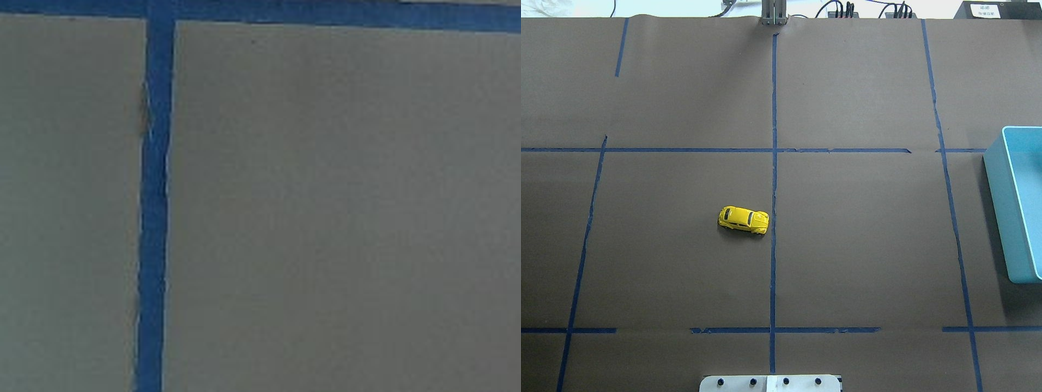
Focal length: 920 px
What's the spatial distance between the surface at (215, 233) and the surface at (282, 200) (meters)?
0.028 meters
Is the gap between the camera and the surface at (238, 43) smaller than 0.1 meters? Reply YES or NO.
NO
the depth at the surface at (380, 145) (meters)?
0.350 meters
Depth of the surface at (470, 28) from the viewer (meters)?
0.352 meters
